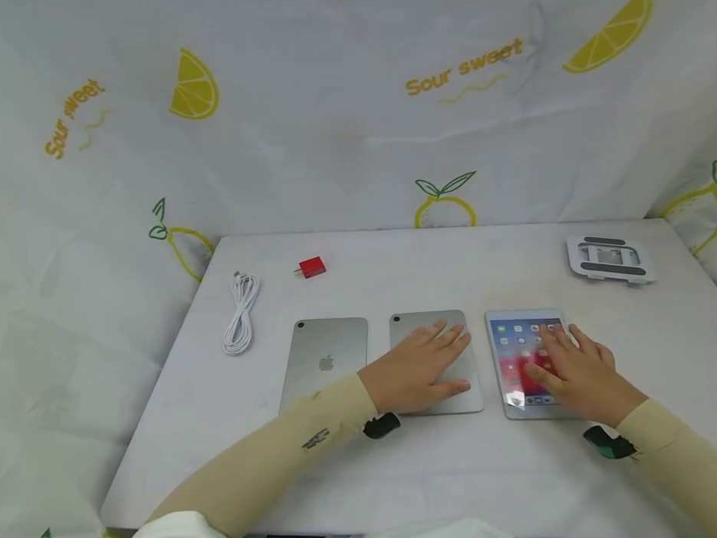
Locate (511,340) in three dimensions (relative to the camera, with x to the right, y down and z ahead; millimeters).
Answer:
(260, 134, 590)

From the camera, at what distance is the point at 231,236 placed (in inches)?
32.32

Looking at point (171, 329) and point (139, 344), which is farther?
point (171, 329)

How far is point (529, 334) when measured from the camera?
592 millimetres

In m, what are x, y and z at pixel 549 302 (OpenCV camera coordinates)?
(0.341, 0.067, 0.615)

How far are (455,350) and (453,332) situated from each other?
4.5 centimetres

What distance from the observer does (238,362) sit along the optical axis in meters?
0.63

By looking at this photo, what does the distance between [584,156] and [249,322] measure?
69.9cm

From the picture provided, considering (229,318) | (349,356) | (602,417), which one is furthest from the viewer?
(229,318)

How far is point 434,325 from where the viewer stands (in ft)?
1.69

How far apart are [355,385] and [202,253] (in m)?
0.58

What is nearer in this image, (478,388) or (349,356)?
(478,388)

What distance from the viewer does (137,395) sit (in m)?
0.60

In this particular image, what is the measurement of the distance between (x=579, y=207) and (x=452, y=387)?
53.8 cm

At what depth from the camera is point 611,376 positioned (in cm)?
43.1

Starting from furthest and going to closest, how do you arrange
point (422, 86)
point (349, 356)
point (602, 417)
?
point (349, 356)
point (422, 86)
point (602, 417)

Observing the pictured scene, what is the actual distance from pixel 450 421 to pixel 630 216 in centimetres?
60.8

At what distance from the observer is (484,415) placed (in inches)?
20.18

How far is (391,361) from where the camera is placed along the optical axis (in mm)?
448

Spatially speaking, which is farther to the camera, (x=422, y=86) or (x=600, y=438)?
(x=422, y=86)

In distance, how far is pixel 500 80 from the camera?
519 mm

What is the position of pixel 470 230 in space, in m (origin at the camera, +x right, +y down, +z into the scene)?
(0.246, -0.093, 0.765)

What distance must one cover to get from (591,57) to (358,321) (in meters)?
0.59
